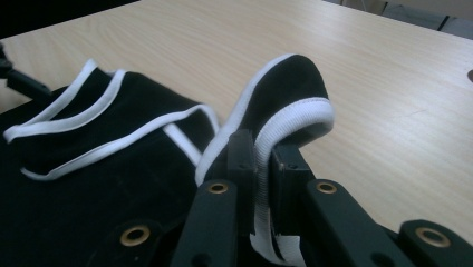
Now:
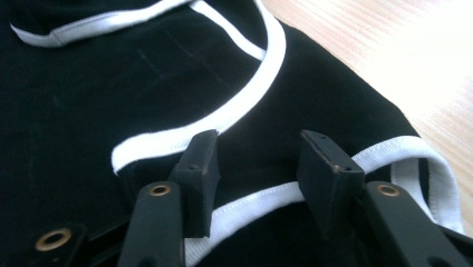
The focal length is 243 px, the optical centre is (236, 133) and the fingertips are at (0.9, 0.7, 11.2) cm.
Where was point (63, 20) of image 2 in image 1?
[60, 160]
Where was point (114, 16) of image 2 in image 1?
[100, 148]
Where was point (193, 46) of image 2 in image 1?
[161, 170]
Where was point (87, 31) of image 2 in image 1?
[78, 165]
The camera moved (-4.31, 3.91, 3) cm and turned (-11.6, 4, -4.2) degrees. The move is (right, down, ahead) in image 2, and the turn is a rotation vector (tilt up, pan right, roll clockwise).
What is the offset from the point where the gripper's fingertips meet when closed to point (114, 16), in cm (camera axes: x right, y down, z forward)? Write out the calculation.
In image 1: (100, 148)
Lens distortion: small
Corrected for the turn = (100, 148) rotated by (11.6, -4, 4.2) degrees = (76, 87)
Shift in y = 87 - 16 = 71 px
Pixels from centre = 87 - 133 = -46 px
Depth = (focal length * move down - pixels from centre * move ahead) / shift = (243 * 3.91 - (-46) * 3) / 71 = (950.13 - (-138)) / 71 = 1088.13 / 71 = 15.3 cm
Right of the camera = (x - centre x) * depth / focal length = (114 - 236) * 15.3 / 243 = -7.7 cm
Down from the camera = (y - centre y) * depth / focal length = (16 - 133) * 15.3 / 243 = -7.4 cm
From the fingertips = (right, down, depth) - fingertips = (-7.7, -7.4, 15.3) - (0.9, 0.7, 11.2) = (-8.6, -8.1, 4.1) cm
Between the fingers? no
